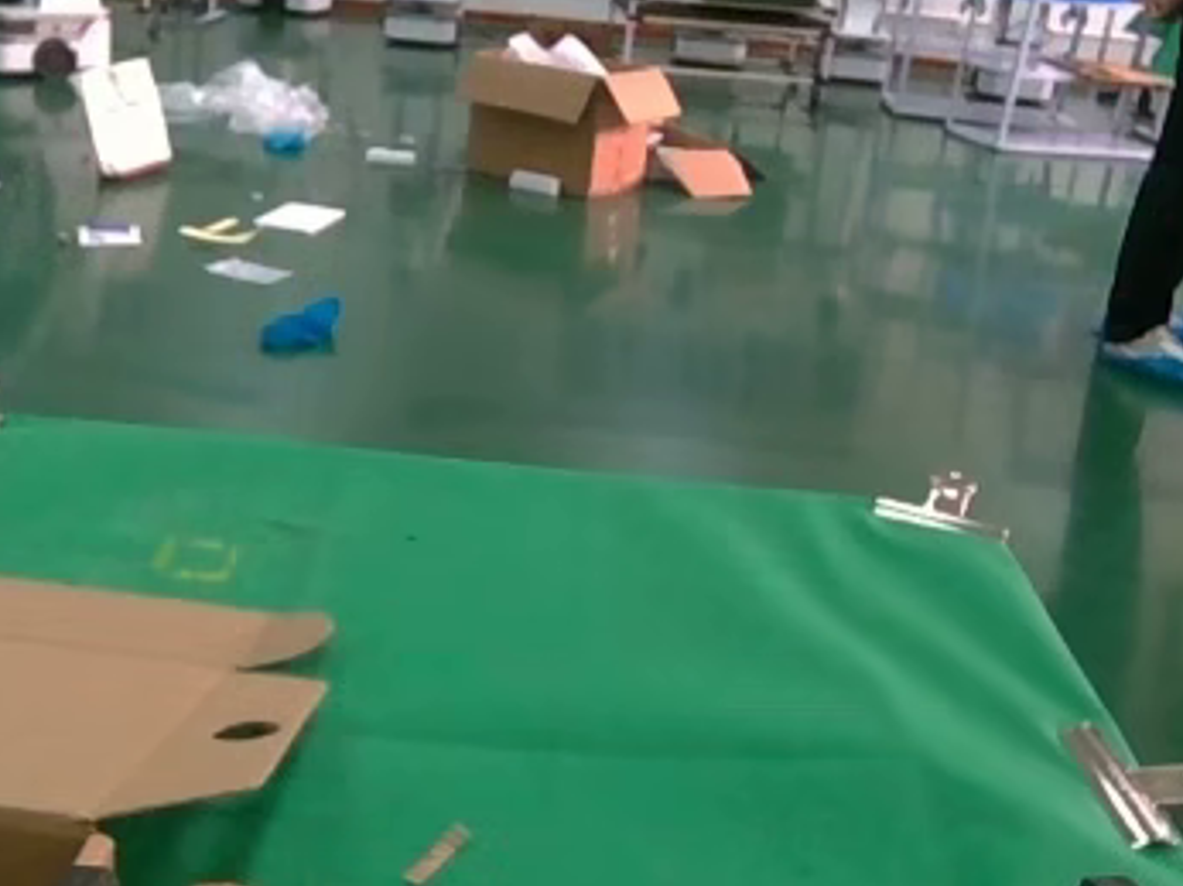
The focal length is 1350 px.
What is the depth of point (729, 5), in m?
6.14
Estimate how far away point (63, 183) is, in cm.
405.3
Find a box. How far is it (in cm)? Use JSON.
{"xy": [572, 128], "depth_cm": 429.7}
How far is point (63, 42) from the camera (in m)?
5.17
